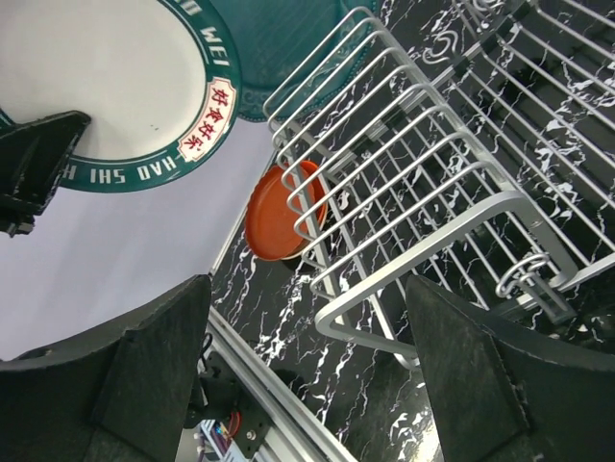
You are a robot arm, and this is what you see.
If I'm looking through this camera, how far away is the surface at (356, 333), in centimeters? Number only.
28.3
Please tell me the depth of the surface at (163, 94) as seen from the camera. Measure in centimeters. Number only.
30.8
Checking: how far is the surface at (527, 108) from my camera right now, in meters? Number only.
0.458
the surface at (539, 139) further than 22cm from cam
Yes.
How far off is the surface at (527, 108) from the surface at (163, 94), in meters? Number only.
0.417
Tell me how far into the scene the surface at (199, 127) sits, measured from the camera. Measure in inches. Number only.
13.2
